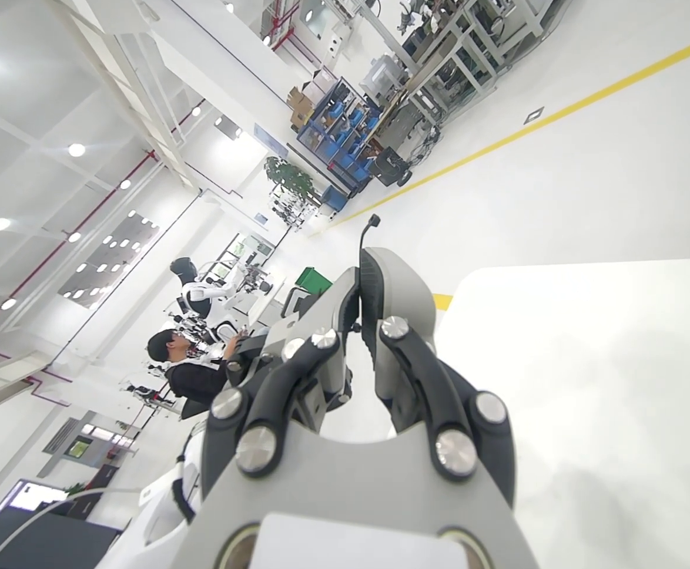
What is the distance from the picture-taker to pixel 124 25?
3489mm

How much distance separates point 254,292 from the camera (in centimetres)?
318.0

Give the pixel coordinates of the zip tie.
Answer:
[374, 221]

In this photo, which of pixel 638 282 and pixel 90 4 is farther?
pixel 90 4

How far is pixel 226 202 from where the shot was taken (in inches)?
257.10

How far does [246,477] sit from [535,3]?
4.324m

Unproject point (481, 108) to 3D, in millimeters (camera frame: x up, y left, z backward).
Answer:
(2042, -1575, -2785)

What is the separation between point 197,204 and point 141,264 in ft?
5.992

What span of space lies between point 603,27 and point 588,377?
3.081m

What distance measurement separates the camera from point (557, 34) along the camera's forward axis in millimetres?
2261

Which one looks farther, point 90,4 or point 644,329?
point 90,4

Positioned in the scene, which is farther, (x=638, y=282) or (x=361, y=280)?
(x=638, y=282)

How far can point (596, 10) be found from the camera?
6.356 feet

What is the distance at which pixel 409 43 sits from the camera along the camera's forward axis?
3.453m

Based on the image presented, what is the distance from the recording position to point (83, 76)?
4.195 metres

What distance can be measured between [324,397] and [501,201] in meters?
1.952

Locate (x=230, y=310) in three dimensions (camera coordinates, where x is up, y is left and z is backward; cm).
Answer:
(-27.4, 124.7, -296.1)

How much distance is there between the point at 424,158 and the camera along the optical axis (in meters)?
3.361
